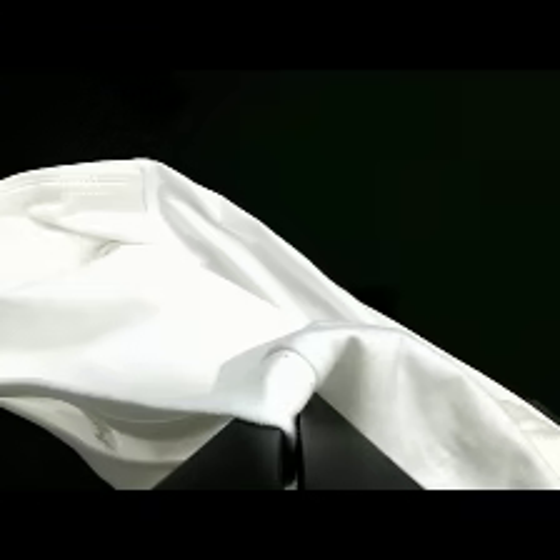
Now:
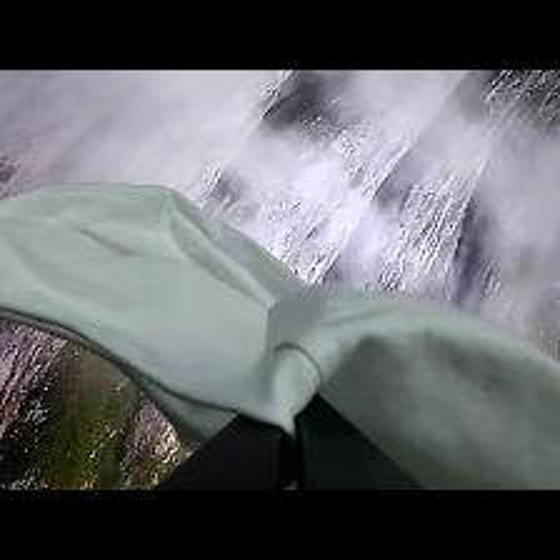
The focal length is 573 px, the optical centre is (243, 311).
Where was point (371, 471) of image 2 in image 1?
on the gripper
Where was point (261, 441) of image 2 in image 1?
on the gripper
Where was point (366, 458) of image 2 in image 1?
on the gripper
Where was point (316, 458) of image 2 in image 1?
on the gripper
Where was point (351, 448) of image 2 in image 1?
on the gripper
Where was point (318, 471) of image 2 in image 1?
on the gripper
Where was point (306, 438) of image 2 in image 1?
on the gripper
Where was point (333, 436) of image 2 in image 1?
on the gripper
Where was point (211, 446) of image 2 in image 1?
on the gripper
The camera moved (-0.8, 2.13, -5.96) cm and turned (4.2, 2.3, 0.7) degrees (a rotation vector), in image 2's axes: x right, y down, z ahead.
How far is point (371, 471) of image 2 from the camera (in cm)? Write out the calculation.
Match in image 1: it moves with the camera, so can't triangulate
Estimated depth ≈ 10.9 cm
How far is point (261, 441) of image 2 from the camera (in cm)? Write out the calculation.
Match in image 1: it moves with the camera, so can't triangulate
Estimated depth ≈ 12.2 cm
